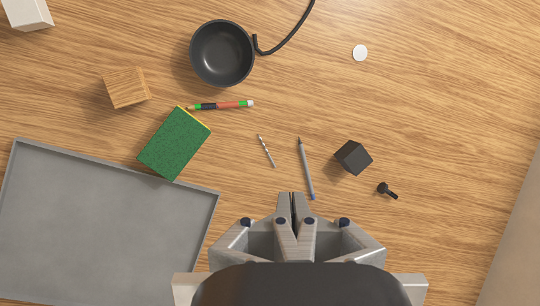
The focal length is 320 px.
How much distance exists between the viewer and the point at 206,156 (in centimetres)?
46.2

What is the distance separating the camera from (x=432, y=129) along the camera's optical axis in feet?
1.777

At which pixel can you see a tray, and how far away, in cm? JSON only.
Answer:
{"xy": [95, 229], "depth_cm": 44.4}

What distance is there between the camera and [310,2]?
1.467ft

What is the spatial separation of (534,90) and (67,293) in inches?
32.31

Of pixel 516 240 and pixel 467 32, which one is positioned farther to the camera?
pixel 516 240

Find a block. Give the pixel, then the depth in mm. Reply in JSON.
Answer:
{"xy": [127, 87], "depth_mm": 381}

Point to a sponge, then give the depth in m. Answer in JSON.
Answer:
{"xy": [174, 143], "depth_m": 0.418}

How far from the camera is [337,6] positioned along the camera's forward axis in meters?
0.461

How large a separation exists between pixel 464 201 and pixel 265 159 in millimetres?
383

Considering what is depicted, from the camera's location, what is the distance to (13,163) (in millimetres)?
403

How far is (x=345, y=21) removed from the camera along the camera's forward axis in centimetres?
46.8

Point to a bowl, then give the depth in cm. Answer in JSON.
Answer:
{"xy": [221, 53], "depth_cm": 43.3}

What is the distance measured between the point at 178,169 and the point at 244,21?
215mm

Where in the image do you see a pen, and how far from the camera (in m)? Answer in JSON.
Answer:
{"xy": [221, 105], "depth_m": 0.443}

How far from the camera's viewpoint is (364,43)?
1.582ft

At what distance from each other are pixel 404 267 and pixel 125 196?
0.487m

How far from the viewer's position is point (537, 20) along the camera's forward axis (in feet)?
1.791

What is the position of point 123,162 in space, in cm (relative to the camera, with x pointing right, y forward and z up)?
(-19.7, 43.7, -1.3)

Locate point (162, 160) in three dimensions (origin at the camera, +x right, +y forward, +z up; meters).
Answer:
(-0.139, 0.419, -0.010)

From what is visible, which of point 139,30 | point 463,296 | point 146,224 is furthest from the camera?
point 463,296

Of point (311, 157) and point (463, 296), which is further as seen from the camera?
point (463, 296)
